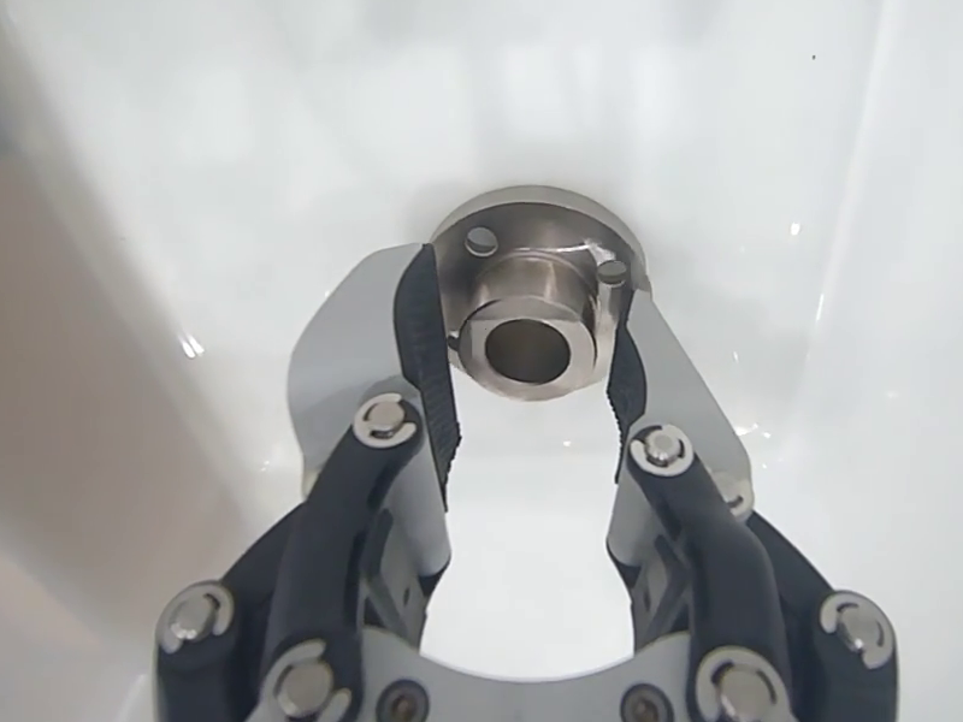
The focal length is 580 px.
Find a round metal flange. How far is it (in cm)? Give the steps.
Pixel: (541, 272)
Endpoints: (527, 186), (560, 395)
Apparent size = √((560 - 527)² + (395 - 186)²) = 212 px
Actual size ≈ 5.0 cm
Distance = focal length · actual size / apparent size = 580 · 5.0 / 212 = 13.7 cm
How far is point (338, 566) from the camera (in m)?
0.069
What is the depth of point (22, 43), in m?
0.124
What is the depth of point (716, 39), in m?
0.120
